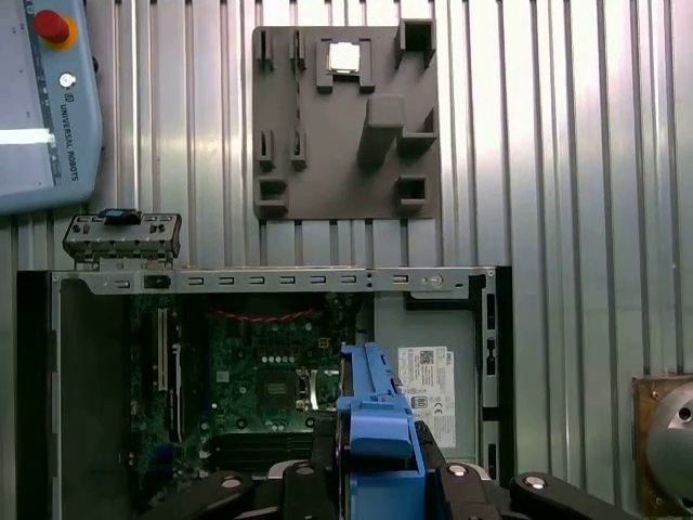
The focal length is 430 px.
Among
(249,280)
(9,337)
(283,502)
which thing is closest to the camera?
(283,502)

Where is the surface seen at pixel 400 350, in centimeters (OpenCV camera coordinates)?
(4.1, 6.5, 32.6)

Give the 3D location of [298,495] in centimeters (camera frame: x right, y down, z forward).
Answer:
(-1.1, 5.2, 9.6)

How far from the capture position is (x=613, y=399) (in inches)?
19.21

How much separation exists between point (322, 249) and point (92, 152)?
0.259m

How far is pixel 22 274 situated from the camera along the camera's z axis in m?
0.303

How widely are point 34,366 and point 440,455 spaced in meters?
0.310

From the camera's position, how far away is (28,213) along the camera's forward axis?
47.0cm

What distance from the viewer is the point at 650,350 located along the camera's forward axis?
49.0cm

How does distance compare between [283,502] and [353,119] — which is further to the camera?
[353,119]

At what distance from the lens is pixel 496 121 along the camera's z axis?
49.0 centimetres

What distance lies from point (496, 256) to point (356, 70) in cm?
25.8

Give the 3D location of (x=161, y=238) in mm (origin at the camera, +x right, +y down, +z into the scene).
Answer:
(-149, -21, 344)

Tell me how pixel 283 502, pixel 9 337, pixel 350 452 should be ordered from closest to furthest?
pixel 283 502, pixel 350 452, pixel 9 337

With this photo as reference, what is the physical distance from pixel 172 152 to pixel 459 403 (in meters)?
0.395

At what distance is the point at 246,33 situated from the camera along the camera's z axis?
48.3cm

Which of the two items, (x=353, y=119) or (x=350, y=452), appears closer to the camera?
(x=350, y=452)

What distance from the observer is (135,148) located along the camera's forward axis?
47.6 centimetres

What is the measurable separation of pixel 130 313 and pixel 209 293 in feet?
0.666

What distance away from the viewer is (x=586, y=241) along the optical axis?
0.490 meters

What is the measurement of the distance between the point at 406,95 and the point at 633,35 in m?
0.282

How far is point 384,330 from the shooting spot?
0.326 m

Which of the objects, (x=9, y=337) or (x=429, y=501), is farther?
(x=9, y=337)
